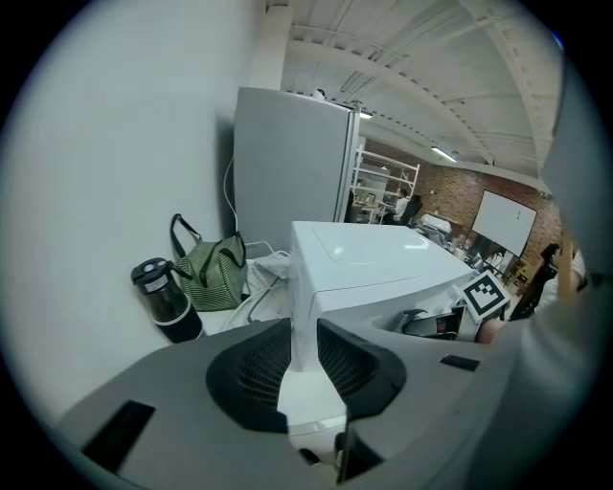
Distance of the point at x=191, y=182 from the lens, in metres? 0.382 m
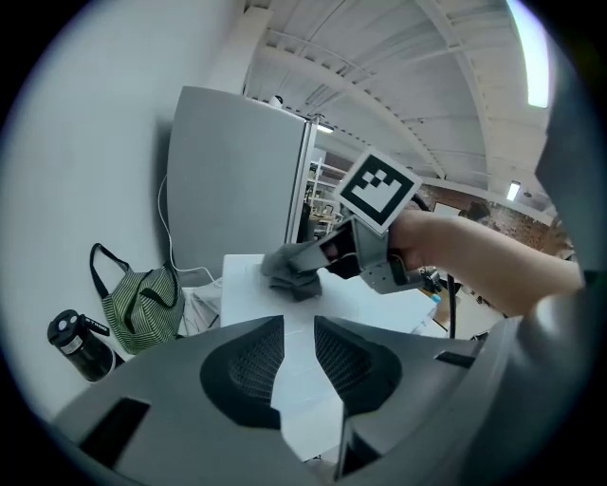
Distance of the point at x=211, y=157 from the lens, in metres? 0.451 m
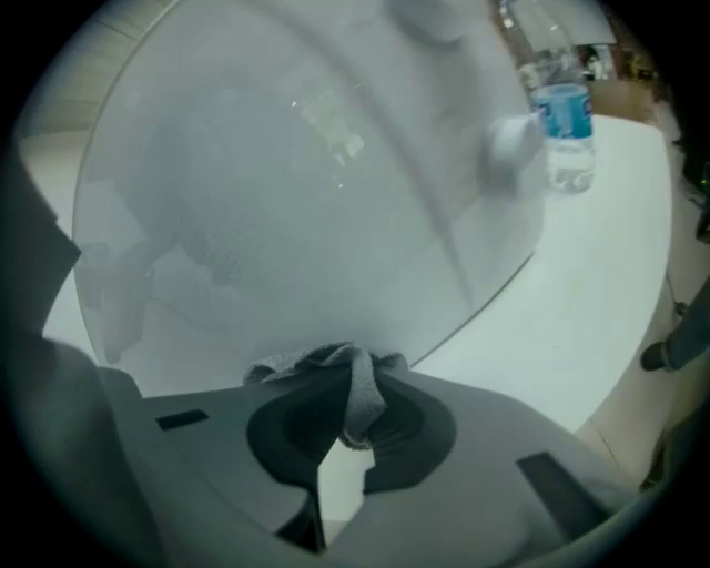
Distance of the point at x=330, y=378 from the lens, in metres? 0.083 m
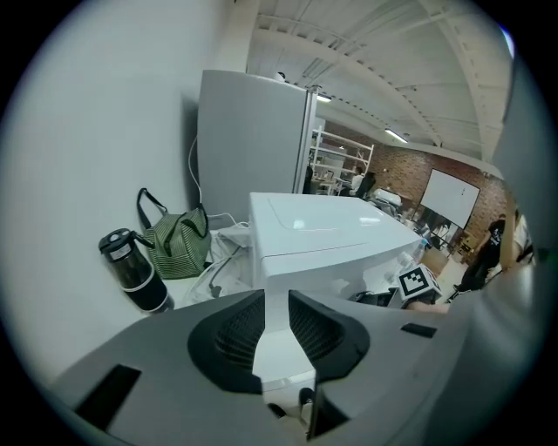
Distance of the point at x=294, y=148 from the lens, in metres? 0.658 m
